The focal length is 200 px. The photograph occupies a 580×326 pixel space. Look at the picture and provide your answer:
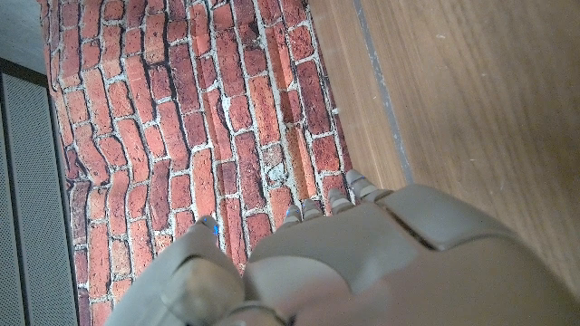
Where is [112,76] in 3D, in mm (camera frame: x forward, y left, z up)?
(588, 504, 247)

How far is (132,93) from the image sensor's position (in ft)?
1.91

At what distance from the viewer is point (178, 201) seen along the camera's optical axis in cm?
55.3

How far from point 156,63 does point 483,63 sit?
0.70 m

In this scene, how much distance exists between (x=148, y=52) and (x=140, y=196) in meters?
0.38

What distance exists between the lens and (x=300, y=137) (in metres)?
0.53

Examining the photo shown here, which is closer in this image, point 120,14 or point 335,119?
point 335,119

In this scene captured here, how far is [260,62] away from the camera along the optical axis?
0.56 meters

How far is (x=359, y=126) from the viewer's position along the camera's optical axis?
37.3 cm

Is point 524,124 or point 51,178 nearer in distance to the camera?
point 524,124

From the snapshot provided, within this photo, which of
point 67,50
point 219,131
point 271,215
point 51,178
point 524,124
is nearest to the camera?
point 524,124

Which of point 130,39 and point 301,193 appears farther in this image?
point 130,39

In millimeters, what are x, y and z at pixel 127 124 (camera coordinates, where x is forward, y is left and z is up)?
(591, 464, 119)

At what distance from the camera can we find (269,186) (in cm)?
51.7

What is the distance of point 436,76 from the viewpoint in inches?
6.14

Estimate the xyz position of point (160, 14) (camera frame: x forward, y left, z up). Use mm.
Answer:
(622, 385, 436)

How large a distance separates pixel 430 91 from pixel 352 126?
25.2 cm

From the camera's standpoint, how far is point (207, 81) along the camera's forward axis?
566 millimetres

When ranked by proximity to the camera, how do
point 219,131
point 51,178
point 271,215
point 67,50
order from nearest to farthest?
1. point 271,215
2. point 219,131
3. point 67,50
4. point 51,178

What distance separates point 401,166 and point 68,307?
64.32 inches

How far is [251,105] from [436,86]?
0.45 metres

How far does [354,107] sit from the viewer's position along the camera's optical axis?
37.1 cm

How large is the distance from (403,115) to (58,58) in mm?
955
